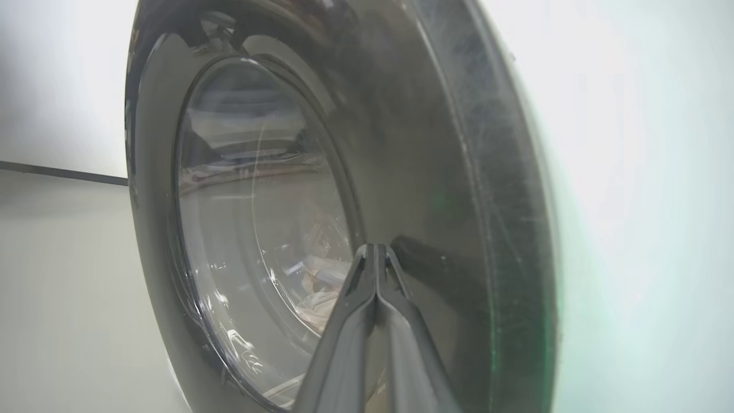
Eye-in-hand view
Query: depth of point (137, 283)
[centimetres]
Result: 75.8
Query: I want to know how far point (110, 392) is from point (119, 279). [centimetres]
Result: 37.2
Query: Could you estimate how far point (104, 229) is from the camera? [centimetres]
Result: 94.6
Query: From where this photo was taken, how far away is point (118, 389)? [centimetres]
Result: 50.2
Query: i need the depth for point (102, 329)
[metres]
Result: 0.609
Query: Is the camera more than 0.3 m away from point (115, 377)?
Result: Yes
